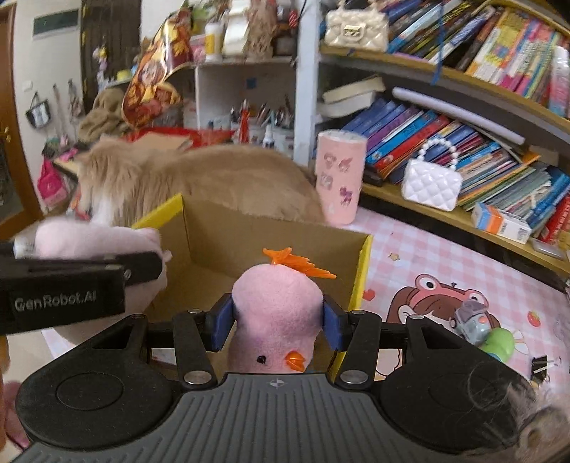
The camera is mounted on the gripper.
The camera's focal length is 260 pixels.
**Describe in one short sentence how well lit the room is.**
The room is brightly and fairly evenly lit.

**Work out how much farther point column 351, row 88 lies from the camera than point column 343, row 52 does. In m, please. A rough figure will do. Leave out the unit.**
0.07

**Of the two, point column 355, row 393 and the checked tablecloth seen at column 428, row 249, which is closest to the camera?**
point column 355, row 393

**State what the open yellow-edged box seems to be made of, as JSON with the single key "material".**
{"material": "cardboard"}

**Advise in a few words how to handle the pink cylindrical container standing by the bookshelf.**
Grip its sides, keep it upright

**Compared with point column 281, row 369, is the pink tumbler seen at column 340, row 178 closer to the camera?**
No.

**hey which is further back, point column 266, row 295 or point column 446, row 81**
point column 446, row 81

